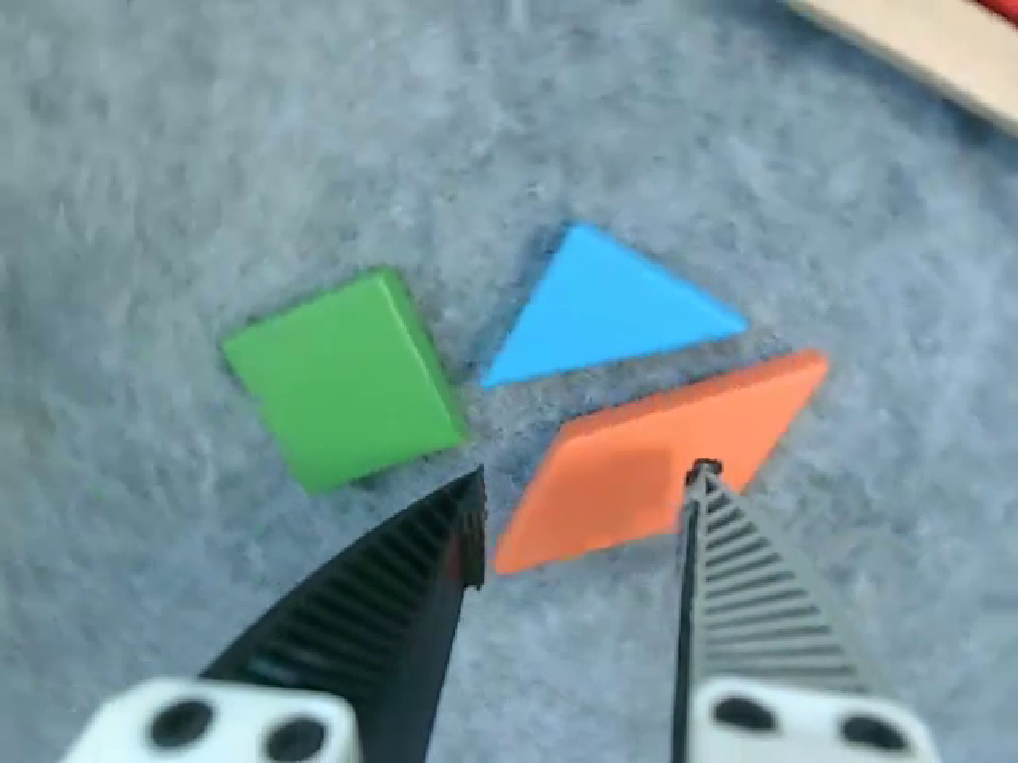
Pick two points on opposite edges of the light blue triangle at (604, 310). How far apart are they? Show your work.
True size: about 2.4 cm
Edge pixels: (587, 224), (615, 360)
Size in pixels = sqrt((615 - 587)^2 + (360 - 224)^2) = 139 px
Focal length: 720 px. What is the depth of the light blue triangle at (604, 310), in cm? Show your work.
Distance = focal length * true size / size in pixels = 720 * 2.4 / 139 = 12.4 cm
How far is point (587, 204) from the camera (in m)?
0.127
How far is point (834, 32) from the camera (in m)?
0.112
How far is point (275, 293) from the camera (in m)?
0.140
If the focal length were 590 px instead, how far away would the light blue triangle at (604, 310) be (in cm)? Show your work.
Distance = focal length * true size / size in pixels = 590 * 2.4 / 139 = 10.2 cm
